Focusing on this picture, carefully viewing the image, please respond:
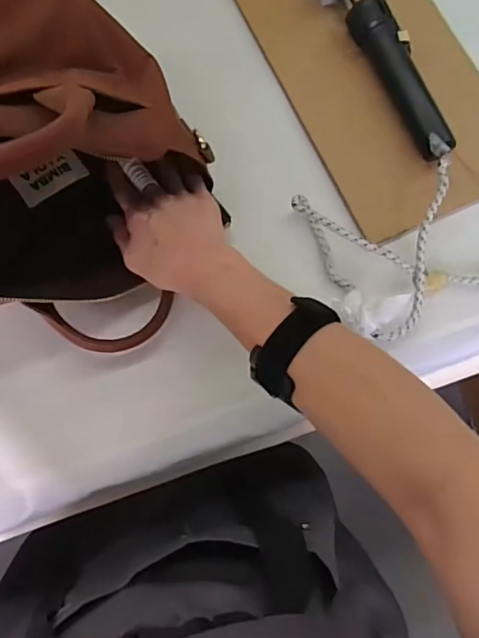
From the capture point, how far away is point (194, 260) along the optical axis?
0.352 metres

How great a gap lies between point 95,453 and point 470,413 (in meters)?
1.224

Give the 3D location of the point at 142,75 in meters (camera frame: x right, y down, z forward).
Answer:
(-0.073, -0.183, 0.373)

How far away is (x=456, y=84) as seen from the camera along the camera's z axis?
1.647 feet

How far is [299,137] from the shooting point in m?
0.477

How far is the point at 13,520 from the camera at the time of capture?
397 millimetres

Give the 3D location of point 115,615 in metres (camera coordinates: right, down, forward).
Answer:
(-0.077, 0.182, 0.322)

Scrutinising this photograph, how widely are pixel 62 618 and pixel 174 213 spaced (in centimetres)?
28.4

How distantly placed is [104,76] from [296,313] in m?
0.221

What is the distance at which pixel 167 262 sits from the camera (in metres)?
0.362

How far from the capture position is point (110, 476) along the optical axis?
408 mm

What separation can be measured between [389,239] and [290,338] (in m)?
0.199

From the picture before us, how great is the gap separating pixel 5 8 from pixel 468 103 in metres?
0.420

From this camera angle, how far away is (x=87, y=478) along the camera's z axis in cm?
40.6

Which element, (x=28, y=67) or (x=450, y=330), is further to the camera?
(x=450, y=330)

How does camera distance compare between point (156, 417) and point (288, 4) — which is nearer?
point (156, 417)

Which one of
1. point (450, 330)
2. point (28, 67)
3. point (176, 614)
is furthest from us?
point (450, 330)

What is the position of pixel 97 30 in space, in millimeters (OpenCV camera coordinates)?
(-106, -216, 368)

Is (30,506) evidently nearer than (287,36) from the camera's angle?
Yes

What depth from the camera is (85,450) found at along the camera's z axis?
1.336 ft

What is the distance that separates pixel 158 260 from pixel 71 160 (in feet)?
0.474

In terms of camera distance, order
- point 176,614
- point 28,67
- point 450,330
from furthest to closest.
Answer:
1. point 450,330
2. point 28,67
3. point 176,614

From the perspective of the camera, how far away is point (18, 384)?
1.317ft
